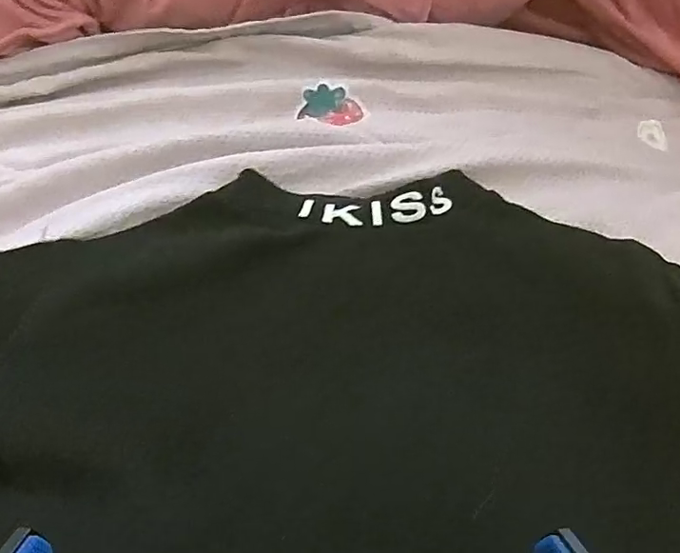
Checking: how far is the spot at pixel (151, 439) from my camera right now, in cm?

It's 22.9 centimeters away.

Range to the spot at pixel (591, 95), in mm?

That's 496 millimeters.

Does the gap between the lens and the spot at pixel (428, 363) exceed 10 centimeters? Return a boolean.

true

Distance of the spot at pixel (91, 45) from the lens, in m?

Its depth is about 0.479 meters.

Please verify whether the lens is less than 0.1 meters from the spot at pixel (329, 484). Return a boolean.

false

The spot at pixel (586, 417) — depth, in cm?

The camera is 24.9 centimeters from the spot at pixel (586, 417).

